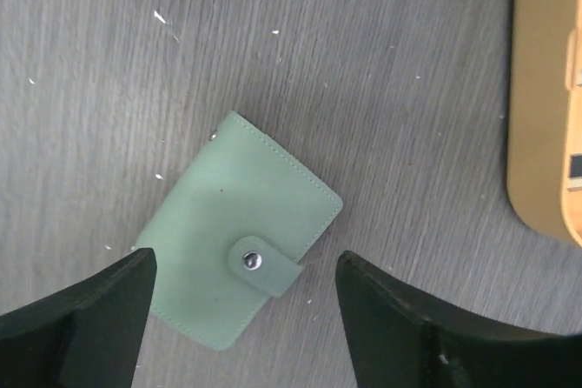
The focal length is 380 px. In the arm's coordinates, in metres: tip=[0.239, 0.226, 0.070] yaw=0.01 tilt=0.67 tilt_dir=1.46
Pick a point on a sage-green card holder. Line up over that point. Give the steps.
Sage-green card holder: at (245, 214)
Spot straight below the gripper: (236, 231)
Offset right in the picture ≈ 0.005 m
Offset up in the picture ≈ 0.009 m
Picture right, in the arm's axes = (cos(yaw), sin(yaw)) = (cos(0.01), sin(0.01)) = (1.000, 0.010)
Picture up, in the arm's axes = (-sin(yaw), cos(yaw)) = (-0.010, 1.000)
Move = offset right × picture right + offset up × picture up = 0.005 × (1.000, 0.010) + 0.009 × (-0.010, 1.000) = (0.005, 0.009) m
New position = tip + move = (0.239, 0.226) + (0.005, 0.009) = (0.244, 0.235) m
Length of the move = √(0.005² + 0.009²) = 0.010 m
Lined up already (within 0.02 m)? 0.010 < 0.02, so yes
